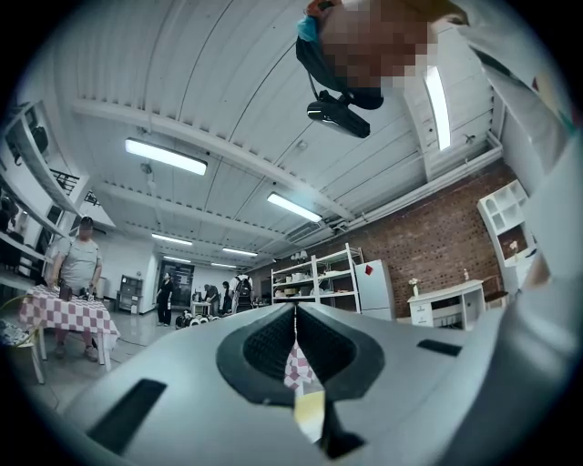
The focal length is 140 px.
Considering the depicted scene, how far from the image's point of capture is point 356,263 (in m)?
3.13

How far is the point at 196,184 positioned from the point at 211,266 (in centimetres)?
419.9

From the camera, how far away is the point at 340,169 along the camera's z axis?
211.2 centimetres

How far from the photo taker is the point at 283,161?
193.9 centimetres

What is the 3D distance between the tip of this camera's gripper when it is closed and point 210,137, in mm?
2088

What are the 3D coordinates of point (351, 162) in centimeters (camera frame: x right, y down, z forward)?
(91.9, -116.9, 196.5)

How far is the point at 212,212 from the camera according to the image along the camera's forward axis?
117.25 inches

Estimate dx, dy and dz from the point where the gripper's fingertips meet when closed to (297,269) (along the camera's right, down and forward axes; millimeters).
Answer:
(100, 1011, 3987)

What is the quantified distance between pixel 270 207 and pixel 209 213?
1.51m

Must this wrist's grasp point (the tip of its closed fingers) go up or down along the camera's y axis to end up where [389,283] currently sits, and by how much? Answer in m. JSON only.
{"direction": "down", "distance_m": 0.893}

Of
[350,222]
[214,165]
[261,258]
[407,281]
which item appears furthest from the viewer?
[261,258]

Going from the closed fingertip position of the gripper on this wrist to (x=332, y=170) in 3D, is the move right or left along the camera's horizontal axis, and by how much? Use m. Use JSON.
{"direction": "right", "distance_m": 0.630}

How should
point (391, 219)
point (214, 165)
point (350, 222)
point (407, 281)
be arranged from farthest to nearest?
point (350, 222) → point (391, 219) → point (407, 281) → point (214, 165)

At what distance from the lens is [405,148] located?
161.3 centimetres

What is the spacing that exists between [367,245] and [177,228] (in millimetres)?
5352

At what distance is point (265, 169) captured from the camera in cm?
184.4

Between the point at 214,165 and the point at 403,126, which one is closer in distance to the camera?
the point at 403,126

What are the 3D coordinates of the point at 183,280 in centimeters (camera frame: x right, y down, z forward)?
(-460.6, 192.0, 468.1)

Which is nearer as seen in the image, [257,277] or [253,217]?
[253,217]

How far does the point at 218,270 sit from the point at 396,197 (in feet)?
22.01

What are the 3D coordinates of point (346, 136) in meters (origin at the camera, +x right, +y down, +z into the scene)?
(0.712, -1.340, 1.554)

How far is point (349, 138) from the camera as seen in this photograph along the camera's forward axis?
5.207ft

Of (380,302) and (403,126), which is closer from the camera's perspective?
(403,126)

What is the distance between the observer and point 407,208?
244.8 centimetres

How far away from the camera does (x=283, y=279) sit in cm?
448.8

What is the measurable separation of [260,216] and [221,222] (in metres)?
1.00

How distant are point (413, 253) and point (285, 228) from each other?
10.545 feet
